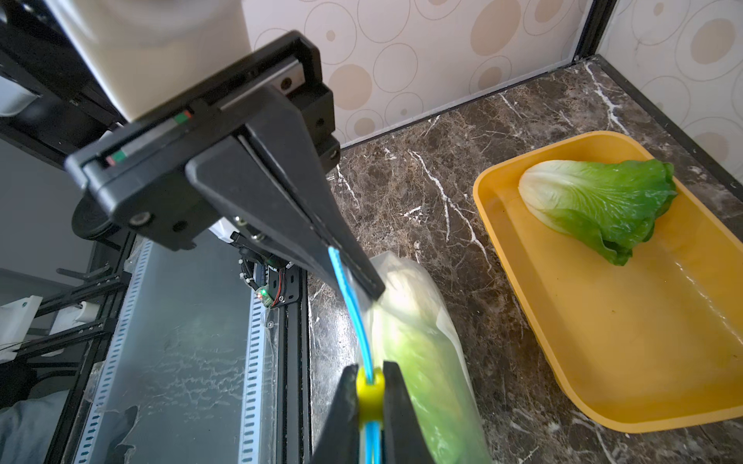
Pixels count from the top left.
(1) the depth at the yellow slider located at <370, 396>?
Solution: The camera is 7.8 centimeters from the yellow slider located at <370, 396>.
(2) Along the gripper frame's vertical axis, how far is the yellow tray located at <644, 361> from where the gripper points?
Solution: The up/down offset of the yellow tray located at <644, 361> from the tool axis, in the gripper's own frame, is 20.1 centimeters down.
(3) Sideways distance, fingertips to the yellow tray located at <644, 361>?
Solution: Roughly 35.0 centimeters right for the yellow tray located at <644, 361>.
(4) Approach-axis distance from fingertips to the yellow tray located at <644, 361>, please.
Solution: Still 16.7 centimeters.
